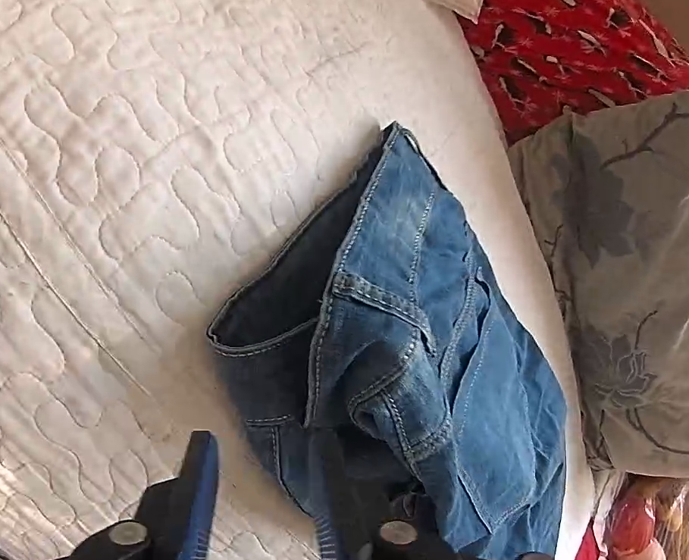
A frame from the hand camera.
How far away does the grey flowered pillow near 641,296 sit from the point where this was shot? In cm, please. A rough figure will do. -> 52 cm.
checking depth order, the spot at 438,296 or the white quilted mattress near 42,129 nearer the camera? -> The white quilted mattress near 42,129.
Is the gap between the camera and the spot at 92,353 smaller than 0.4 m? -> Yes.
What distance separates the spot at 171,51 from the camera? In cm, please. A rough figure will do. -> 19 cm.
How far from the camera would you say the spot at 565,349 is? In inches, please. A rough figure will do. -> 24 in.
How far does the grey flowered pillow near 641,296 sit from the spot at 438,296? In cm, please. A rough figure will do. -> 43 cm.
